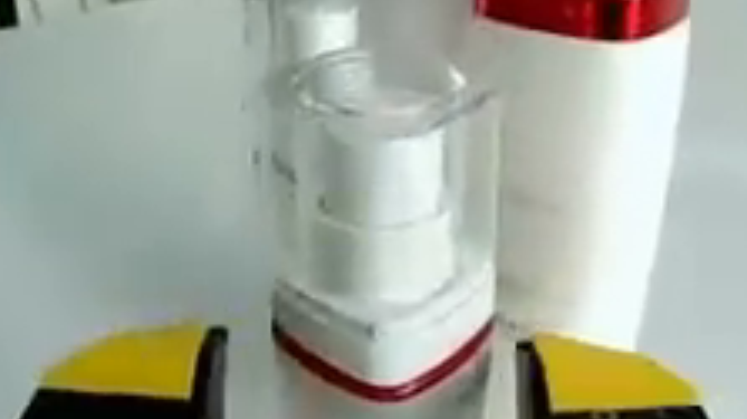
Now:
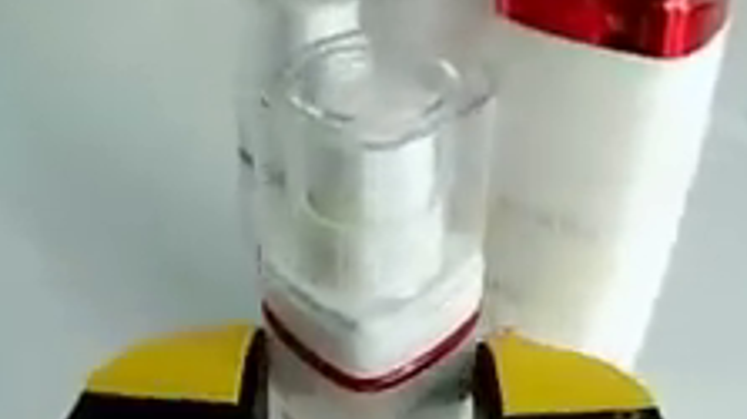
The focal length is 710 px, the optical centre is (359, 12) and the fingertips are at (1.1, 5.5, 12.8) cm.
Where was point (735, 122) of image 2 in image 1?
[743, 155]
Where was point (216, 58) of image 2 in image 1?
[234, 102]
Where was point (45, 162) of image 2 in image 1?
[67, 201]
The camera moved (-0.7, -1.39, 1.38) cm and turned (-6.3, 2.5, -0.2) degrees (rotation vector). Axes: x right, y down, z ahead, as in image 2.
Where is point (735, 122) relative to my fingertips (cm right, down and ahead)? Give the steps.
In image 1: (743, 155)
Lens distortion: too large to triangulate
Depth by eye ≈ 30.5 cm
Right of the camera ≈ 18.1 cm
Down from the camera ≈ 5.3 cm
Offset = (right, down, depth) − fingertips = (18.1, 5.3, 30.5) − (1.1, 5.5, 12.8) = (17.0, -0.2, 17.7) cm
Would closing now pinch that exact spot? no
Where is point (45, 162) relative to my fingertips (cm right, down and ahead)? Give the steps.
In image 1: (67, 201)
Lens distortion: noticeable, but triangulation still works here
With the camera's turn undone = (67, 201) rotated by (6.3, -2.5, 0.2) degrees = (37, 121)
Disparity in y = 121 − 162 = -41 px
Pixels from centre = 121 − 12 = 109 px
Depth = (focal length × move down − pixels from centre × move ahead) ÷ disparity = (710 × (-1.39) − 109 × 1.38) ÷ (-41) = (-986.9 − 150.42) ÷ (-41) = -1137.32 ÷ (-41) = 27.7 cm
Right of the camera ≈ -13.5 cm
Down from the camera ≈ 6.4 cm
Offset = (right, down, depth) − fingertips = (-13.5, 6.4, 27.7) − (1.1, 5.5, 12.8) = (-14.6, 0.9, 14.9) cm
Would closing now pinch that exact spot? no
